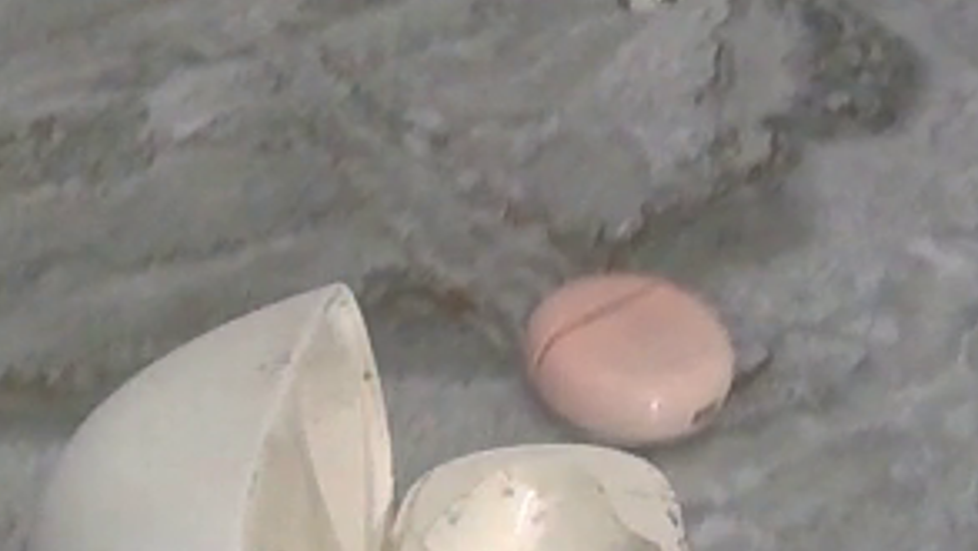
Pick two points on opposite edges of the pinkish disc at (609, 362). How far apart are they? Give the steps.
Physical size ≈ 4.9 cm
Opposite edges: (529, 362), (736, 362)
Apparent size = 736 - 529 = 207 px
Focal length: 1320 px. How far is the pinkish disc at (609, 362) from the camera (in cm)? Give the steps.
Distance from the camera = focal length × physical size / apparent size = 1320 × 4.9 / 207 = 31.2 cm
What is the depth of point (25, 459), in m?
0.285
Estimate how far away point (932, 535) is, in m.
0.293
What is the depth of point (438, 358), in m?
0.325
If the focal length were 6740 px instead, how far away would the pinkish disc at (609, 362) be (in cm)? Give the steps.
Distance from the camera = focal length × physical size / apparent size = 6740 × 4.9 / 207 = 159.5 cm
